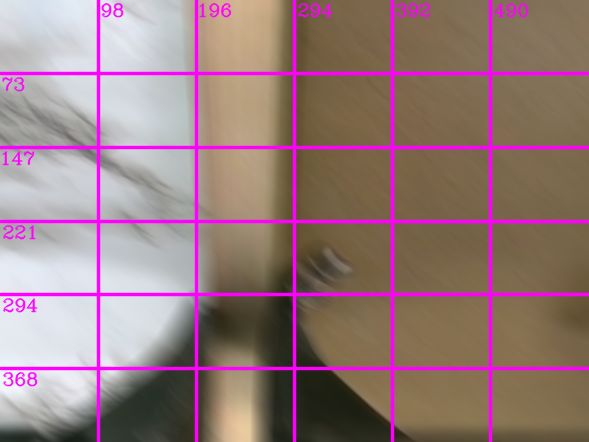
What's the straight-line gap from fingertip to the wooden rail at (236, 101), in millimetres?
59 mm.
